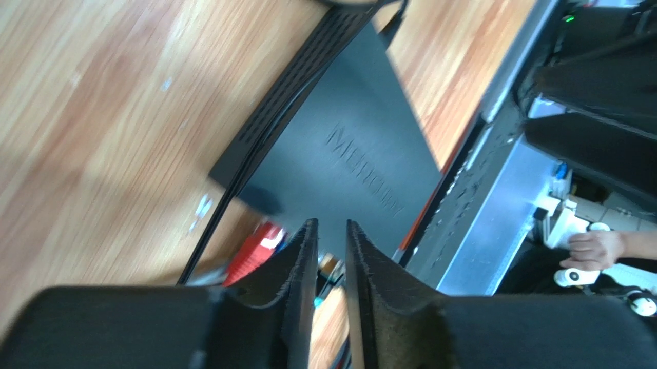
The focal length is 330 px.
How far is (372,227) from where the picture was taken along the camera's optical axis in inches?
8.50

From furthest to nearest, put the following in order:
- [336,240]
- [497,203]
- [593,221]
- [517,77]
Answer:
1. [593,221]
2. [497,203]
3. [517,77]
4. [336,240]

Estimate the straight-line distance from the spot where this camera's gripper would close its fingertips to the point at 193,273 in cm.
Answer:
7.2

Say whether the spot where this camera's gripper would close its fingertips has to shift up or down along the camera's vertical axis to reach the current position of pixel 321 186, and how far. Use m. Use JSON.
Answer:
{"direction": "up", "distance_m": 0.020}

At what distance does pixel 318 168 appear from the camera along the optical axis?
0.16m

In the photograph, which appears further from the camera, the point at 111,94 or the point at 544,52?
the point at 544,52

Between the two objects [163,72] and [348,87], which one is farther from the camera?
[348,87]

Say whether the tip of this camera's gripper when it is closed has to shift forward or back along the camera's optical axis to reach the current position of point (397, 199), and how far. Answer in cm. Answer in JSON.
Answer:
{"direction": "forward", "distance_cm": 7.7}

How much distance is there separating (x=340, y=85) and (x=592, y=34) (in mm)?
358

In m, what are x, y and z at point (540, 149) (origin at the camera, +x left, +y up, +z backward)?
(-0.119, 0.022, -0.190)

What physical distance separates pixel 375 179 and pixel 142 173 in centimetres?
12.1

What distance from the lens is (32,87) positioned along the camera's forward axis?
96 millimetres

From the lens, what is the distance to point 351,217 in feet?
0.64

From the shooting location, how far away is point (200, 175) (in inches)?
5.71

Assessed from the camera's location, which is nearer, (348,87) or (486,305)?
(486,305)

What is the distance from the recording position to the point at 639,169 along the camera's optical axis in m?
0.17

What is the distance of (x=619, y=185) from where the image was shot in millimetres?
169

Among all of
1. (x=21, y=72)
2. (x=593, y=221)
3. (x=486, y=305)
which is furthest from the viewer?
(x=593, y=221)

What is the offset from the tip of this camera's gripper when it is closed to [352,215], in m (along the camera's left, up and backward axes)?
(-0.012, 0.003, -0.044)

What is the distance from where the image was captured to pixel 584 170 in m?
0.18

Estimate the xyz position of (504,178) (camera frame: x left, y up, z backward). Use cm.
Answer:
(-24.4, 1.3, -47.2)

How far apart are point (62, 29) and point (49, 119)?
1.07 inches

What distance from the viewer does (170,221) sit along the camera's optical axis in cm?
14.3

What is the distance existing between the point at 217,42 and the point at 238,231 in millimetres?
90

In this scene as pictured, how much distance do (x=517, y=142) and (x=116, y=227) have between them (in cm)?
46.6

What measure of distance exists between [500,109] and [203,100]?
0.34 m

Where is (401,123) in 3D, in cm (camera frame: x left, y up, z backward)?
(-4.0, 3.8, -19.5)
